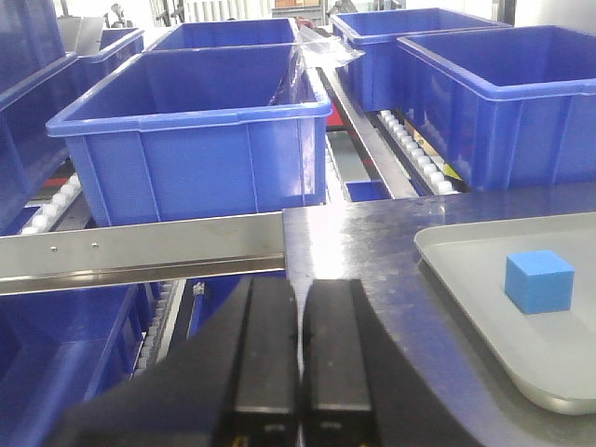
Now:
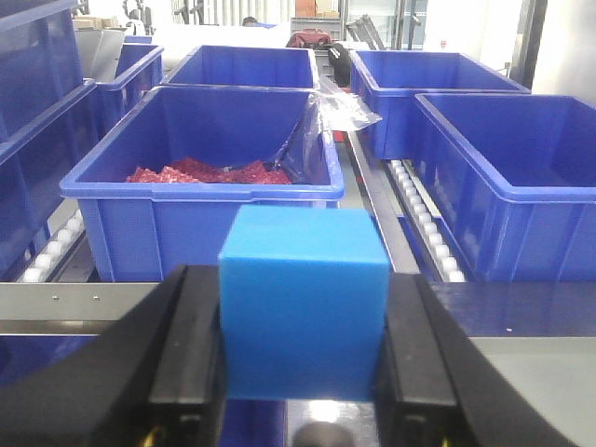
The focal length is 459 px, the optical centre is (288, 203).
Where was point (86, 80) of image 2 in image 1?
[68, 53]
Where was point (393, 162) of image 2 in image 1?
[383, 112]
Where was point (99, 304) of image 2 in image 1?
[98, 252]
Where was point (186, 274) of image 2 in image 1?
on the gripper
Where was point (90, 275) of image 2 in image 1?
[87, 223]
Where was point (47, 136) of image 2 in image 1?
[33, 101]
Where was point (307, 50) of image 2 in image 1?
[288, 18]
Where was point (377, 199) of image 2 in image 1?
[370, 139]
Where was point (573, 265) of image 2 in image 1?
[566, 166]
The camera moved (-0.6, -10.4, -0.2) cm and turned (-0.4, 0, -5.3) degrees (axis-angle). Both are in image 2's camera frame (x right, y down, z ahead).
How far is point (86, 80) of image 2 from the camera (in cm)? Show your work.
Same point in image 1: (68, 53)
Lens distortion: small
Corrected for the turn = (68, 53) rotated by (0.4, 0, 5.3) degrees = (82, 30)
Disparity in y = 30 - 80 = -50 px
Pixels from centre = 30 - 203 = -173 px
Depth = (focal length * move down - pixels from centre * move ahead) / disparity = (459 * (-10.4) - (-173) * (-0.2)) / (-50) = (-4773.6 - 34.6) / (-50) = -4808.2 / (-50) = 96.2 cm
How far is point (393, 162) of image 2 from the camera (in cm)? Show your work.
Same point in image 1: (383, 112)
Lens distortion: small
Corrected for the turn = (383, 112) rotated by (0.4, 0, 5.3) degrees = (391, 118)
Disparity in y = 118 - 162 = -44 px
Pixels from centre = 118 - 203 = -85 px
Depth = (focal length * move down - pixels from centre * move ahead) / disparity = (459 * (-10.4) - (-85) * (-0.2)) / (-44) = (-4773.6 - 17) / (-44) = -4790.6 / (-44) = 108.9 cm
